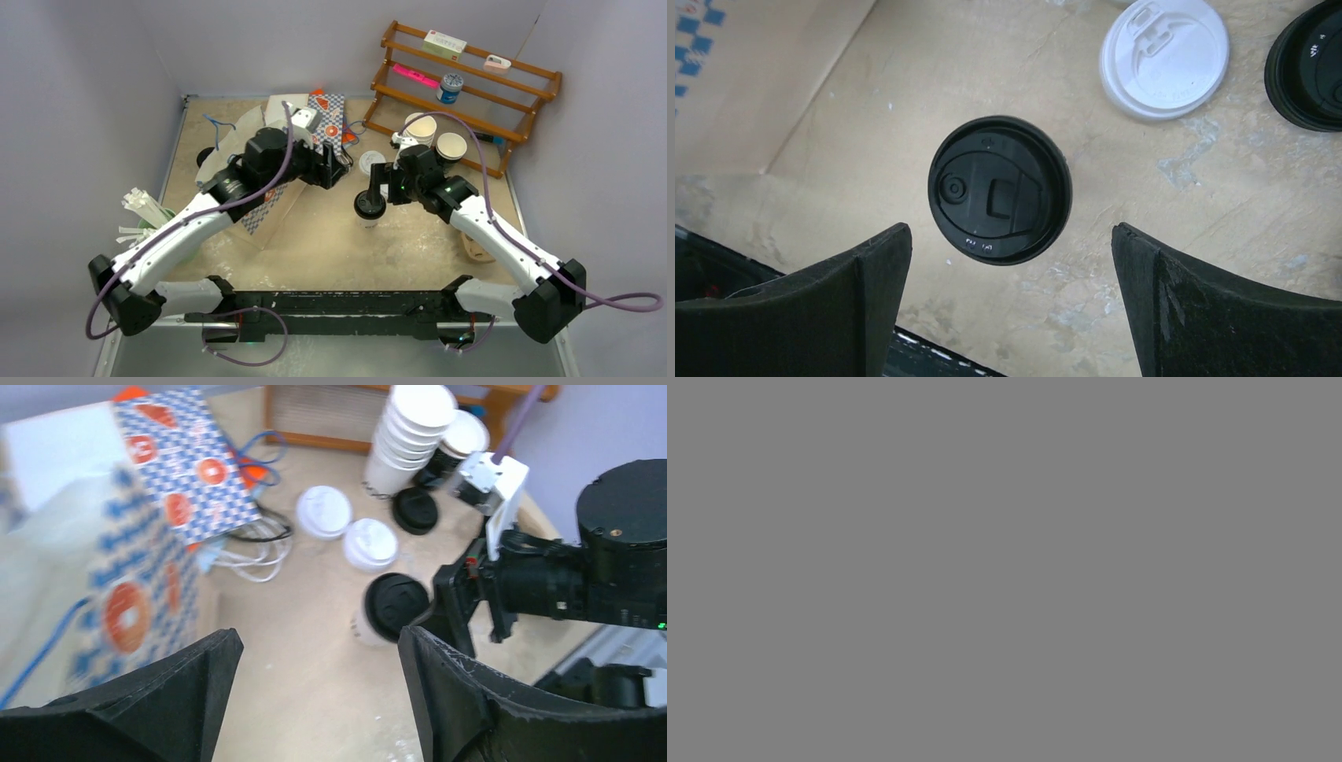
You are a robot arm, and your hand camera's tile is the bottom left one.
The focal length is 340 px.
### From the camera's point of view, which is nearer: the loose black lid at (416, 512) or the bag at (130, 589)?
Closer: the bag

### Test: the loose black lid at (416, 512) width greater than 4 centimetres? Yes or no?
Yes

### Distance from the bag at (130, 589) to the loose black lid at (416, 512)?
It comes to 18.5 inches.

